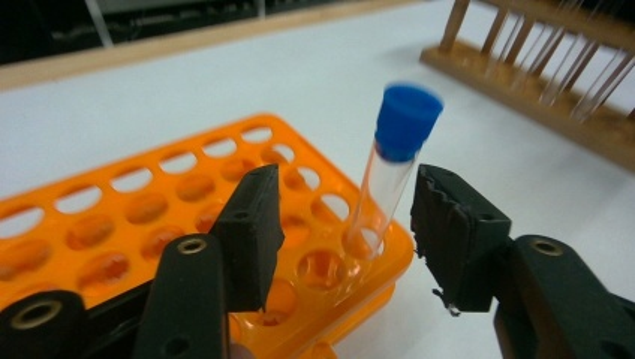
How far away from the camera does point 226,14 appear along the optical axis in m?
2.024

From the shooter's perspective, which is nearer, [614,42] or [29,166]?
[29,166]

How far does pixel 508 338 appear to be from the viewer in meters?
0.066

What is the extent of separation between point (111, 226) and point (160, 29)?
6.709 feet

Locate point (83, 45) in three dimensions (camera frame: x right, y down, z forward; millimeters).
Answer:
(-1187, -681, 1631)

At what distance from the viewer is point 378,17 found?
1.530ft

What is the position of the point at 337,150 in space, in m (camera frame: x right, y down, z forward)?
(0.016, -0.023, 0.254)

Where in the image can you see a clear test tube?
(379,196)

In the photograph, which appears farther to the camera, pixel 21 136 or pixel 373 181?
pixel 21 136

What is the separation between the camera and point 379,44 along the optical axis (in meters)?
0.400

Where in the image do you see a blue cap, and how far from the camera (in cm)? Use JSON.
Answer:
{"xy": [406, 118], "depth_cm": 8.6}

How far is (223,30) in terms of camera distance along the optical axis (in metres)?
0.444

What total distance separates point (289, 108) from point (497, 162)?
0.582 feet

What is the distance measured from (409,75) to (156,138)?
25.7cm

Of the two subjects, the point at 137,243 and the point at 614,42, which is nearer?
the point at 137,243

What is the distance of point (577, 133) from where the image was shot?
27.7cm

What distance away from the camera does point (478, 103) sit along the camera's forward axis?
0.317 metres

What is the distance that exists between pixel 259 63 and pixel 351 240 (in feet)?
0.881

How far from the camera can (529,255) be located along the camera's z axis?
2.50 inches
